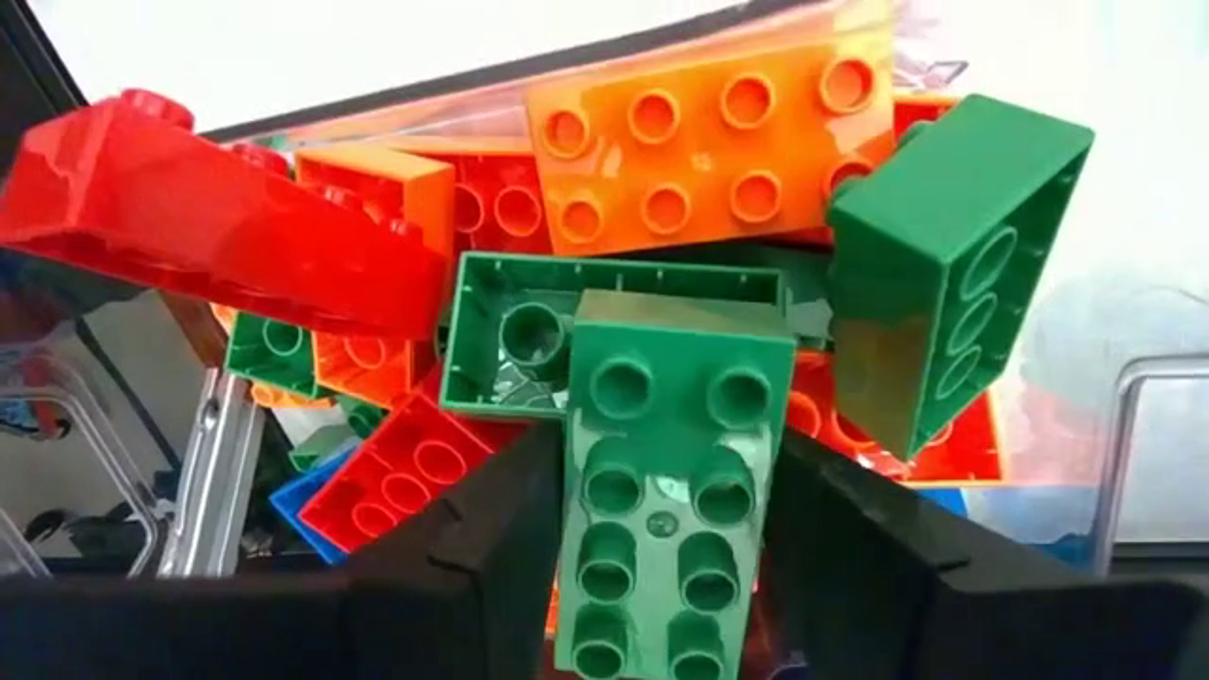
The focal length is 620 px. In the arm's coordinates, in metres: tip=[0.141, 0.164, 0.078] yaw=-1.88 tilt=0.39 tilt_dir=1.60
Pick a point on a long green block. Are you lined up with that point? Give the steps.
Long green block: pixel (665, 480)
Going straight down, the gripper lands at: (664, 447)
Error right in the image ≈ 0.004 m
Error up in the image ≈ 0.006 m (as if seen from straight overhead; perspective puts the point's pixel below the landing spot)
Image right, in the arm's axes = (cos(yaw), sin(yaw)) = (cos(-1.88), sin(-1.88)) = (-0.304, -0.953)
Image up, in the arm's axes = (-sin(yaw), cos(yaw)) = (0.953, -0.304)
Move = error right × image right + error up × image up = 0.004 × (-0.304, -0.953) + 0.006 × (0.953, -0.304) = (0.005, -0.006) m
Target = tip + move = (0.141, 0.164) + (0.005, -0.006) = (0.146, 0.158) m
Length of the move = √(0.005² + (-0.006)²) = 0.008 m
Lined up (within 0.02 m)? 0.008 < 0.02, so yes
